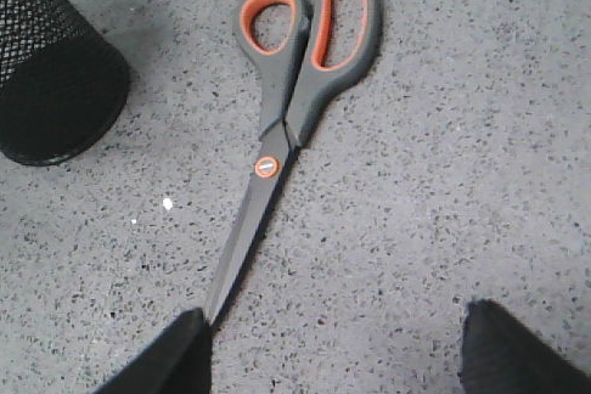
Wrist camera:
sideways move needed to align with the scissors?

1.9 centimeters left

From the gripper's perspective, how far above or below its aim is the scissors?

1.7 centimeters up

how much further forward from the gripper tips to the scissors

18.7 centimeters

